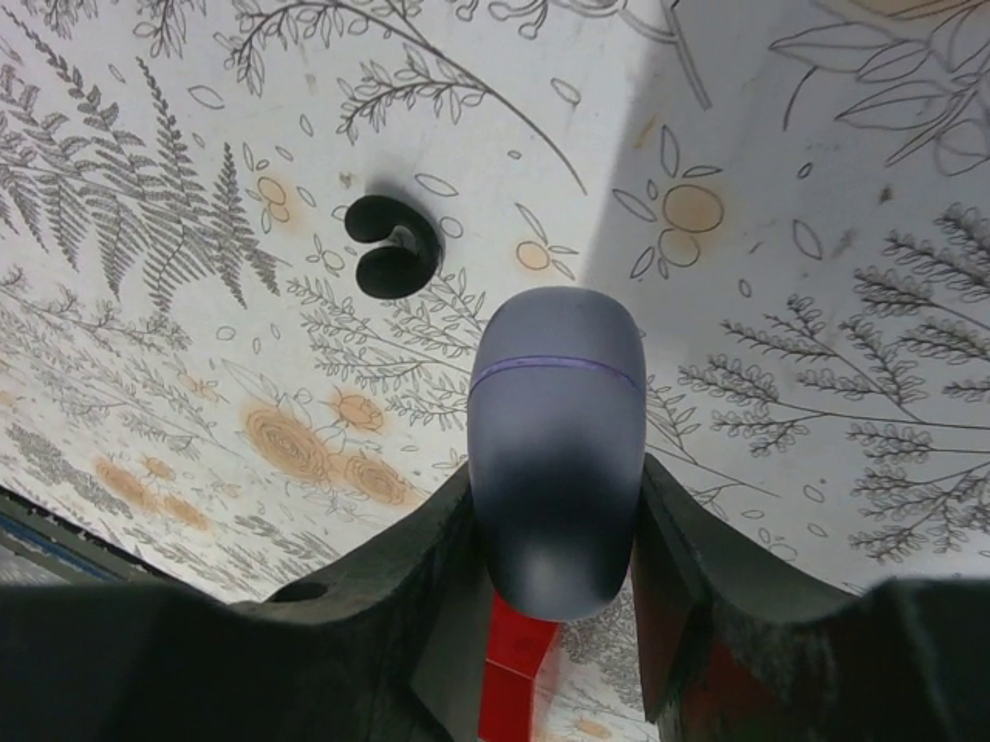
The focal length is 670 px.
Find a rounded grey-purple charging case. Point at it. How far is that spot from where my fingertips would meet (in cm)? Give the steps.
Where the fingertips would meet: pixel (562, 461), depth ≈ 14.9 cm
Rounded grey-purple charging case: pixel (556, 450), depth ≈ 10.4 cm
Ahead = object depth - fingertip depth = 10.4 - 14.9 = -4.5 cm
Right of the fingertips ≈ -0.1 cm
Down from the fingertips ≈ -0.7 cm
Distance = √(ahead² + right² + down²) = √((-4.5)² + (-0.1)² + (-0.7)²) = 4.6 cm
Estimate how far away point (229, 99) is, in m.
0.168
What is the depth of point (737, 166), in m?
0.132
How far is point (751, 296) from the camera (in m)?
0.150
